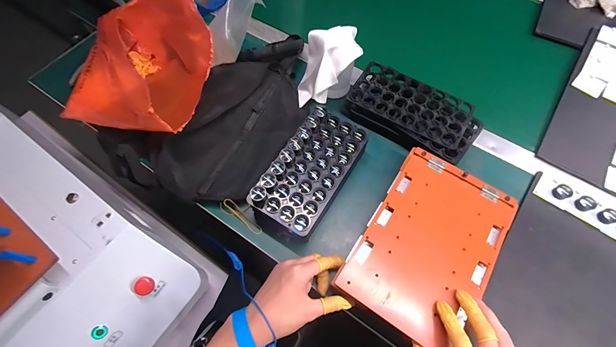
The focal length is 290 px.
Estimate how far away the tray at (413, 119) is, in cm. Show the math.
Endpoints: (350, 86), (473, 142)
Physical size ≈ 23.7 cm
Apparent size = √((473 - 350)² + (142 - 86)²) = 135 px
Depth = focal length · physical size / apparent size = 290 · 23.7 / 135 = 50.9 cm
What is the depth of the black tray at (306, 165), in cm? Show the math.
Endpoints: (338, 117), (266, 231)
Physical size ≈ 20.9 cm
Apparent size = √((338 - 266)² + (231 - 117)²) = 135 px
Depth = focal length · physical size / apparent size = 290 · 20.9 / 135 = 44.9 cm
